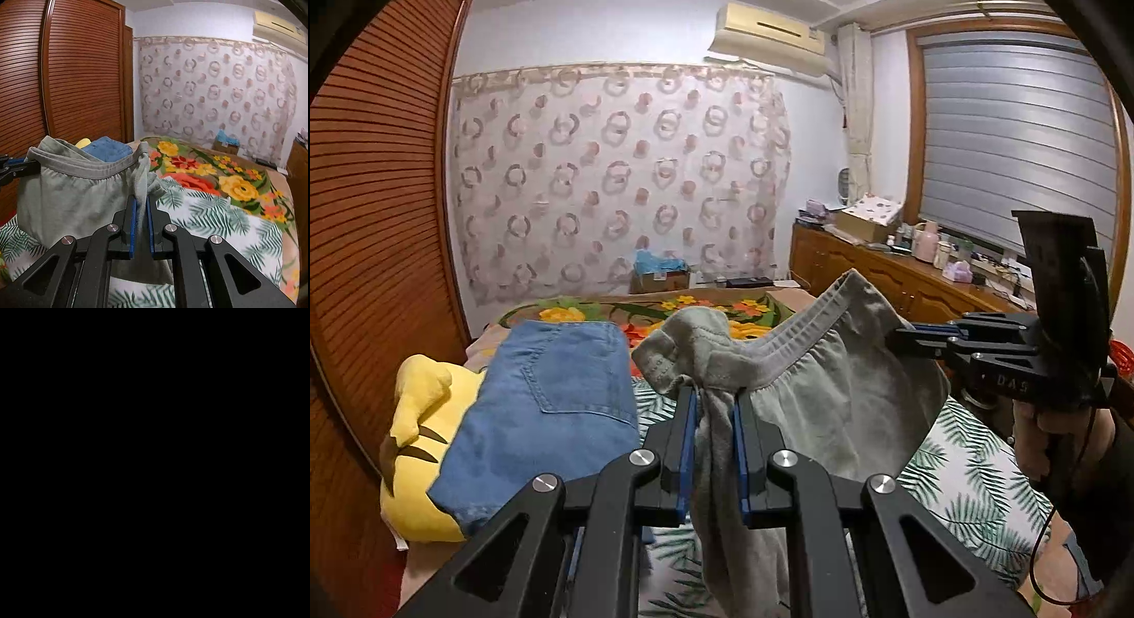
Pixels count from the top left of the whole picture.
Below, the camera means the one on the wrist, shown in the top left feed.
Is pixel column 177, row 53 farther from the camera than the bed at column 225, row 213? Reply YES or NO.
YES
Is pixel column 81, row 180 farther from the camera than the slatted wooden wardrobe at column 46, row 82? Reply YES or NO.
NO
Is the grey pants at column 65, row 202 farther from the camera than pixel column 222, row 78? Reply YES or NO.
NO
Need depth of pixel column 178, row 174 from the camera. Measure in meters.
0.974
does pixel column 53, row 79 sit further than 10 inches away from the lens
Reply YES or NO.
YES
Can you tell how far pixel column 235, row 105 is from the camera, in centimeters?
170.5
